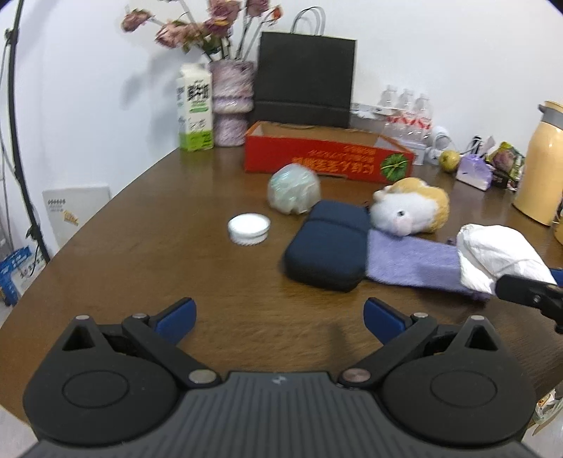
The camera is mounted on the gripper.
**Question:** Which way do you tap the white lid at column 249, row 229, right or left in this view, to close the gap between it and the purple cloth pouch at column 415, row 264?
**Answer:** right

**Question:** In the camera image, which way should you not move to go from the purple cloth pouch at column 415, row 264 toward the white lid at column 249, row 229, left or right?
**Answer:** right

